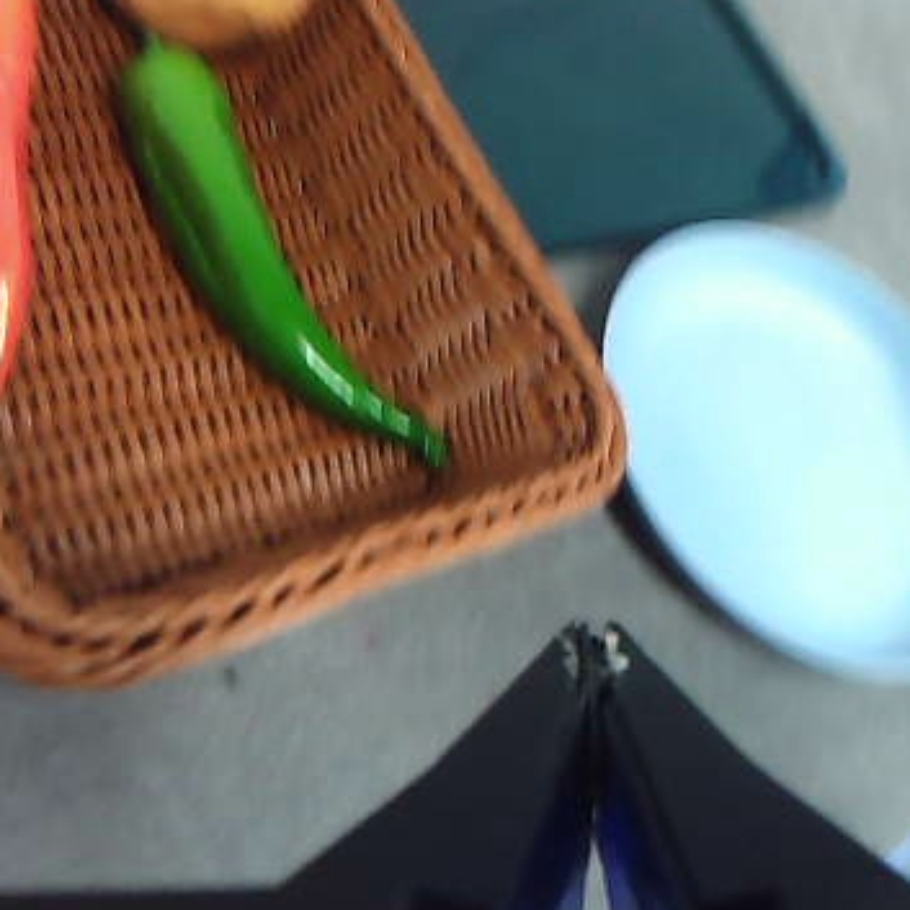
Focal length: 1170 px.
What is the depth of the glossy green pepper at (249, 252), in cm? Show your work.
Actual size ≈ 13.4 cm
Edge pixels: (131, 64), (362, 430)
Apparent size = √((362 − 131)² + (430 − 64)²) = 433 px
Distance = focal length × actual size ÷ apparent size = 1170 × 13.4 ÷ 433 = 36.2 cm
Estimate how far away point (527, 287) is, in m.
0.372
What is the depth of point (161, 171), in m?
0.361
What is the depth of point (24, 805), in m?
0.290
